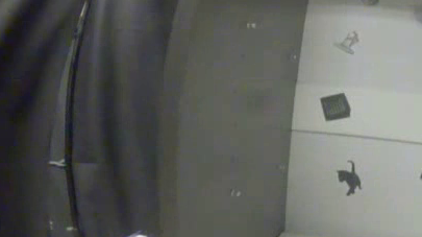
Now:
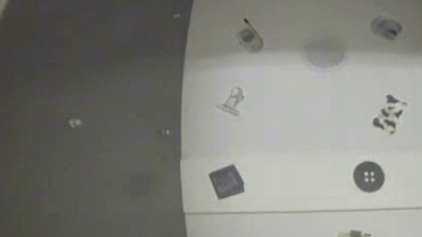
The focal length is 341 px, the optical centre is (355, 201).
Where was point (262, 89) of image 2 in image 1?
[374, 36]
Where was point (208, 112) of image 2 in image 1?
[326, 48]
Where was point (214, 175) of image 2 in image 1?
[325, 100]
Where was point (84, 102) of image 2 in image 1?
[252, 15]
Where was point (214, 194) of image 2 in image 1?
[322, 116]
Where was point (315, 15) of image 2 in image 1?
out of view
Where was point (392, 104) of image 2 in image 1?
out of view
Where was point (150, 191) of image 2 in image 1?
[275, 103]
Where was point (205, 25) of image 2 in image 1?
out of view
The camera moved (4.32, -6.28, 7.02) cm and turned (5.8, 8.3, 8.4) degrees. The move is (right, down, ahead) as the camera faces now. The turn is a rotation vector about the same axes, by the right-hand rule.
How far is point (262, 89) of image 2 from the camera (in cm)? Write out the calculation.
Match in image 1: (374, 36)
Lens distortion: too large to triangulate
Estimated depth ≈ 39.6 cm
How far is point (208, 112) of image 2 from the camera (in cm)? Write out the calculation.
Match in image 1: (326, 48)
Lens distortion: too large to triangulate
Estimated depth ≈ 38.7 cm
